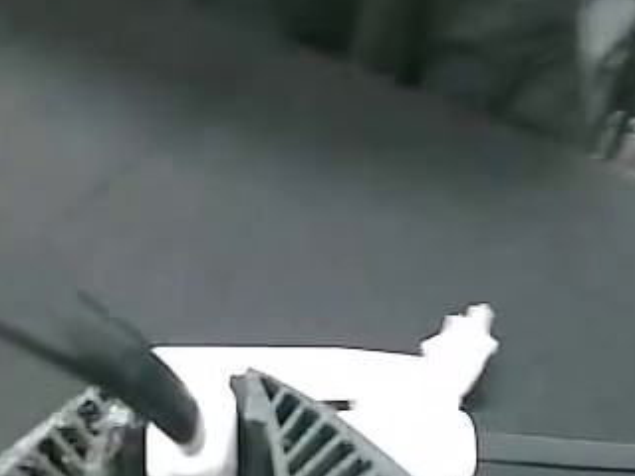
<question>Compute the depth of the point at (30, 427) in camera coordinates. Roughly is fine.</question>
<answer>30 centimetres</answer>
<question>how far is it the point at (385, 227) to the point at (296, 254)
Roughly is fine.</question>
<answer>4 centimetres</answer>
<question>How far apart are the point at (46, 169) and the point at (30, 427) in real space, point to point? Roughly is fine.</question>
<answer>14 centimetres</answer>
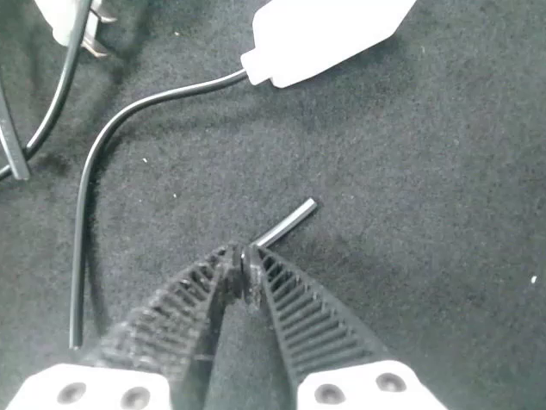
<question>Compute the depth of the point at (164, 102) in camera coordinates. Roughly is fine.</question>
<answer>14 centimetres</answer>
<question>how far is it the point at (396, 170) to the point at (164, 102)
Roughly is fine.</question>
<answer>9 centimetres</answer>
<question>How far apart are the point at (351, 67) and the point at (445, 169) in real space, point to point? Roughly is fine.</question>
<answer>5 centimetres</answer>
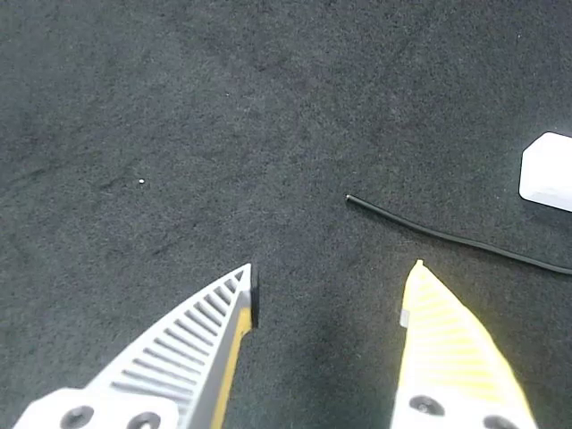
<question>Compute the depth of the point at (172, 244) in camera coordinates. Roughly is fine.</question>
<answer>18 centimetres</answer>
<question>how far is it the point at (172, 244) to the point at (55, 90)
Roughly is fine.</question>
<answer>10 centimetres</answer>
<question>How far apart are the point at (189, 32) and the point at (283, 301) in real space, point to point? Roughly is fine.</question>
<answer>15 centimetres</answer>
